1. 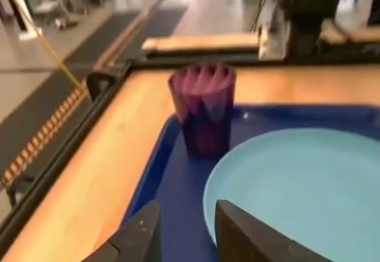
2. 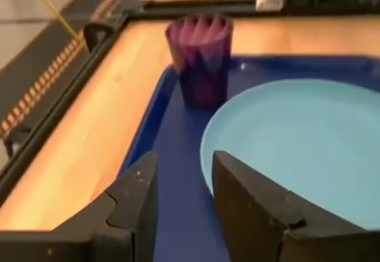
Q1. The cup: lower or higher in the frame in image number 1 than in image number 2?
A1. lower

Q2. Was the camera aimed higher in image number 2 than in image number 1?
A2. no

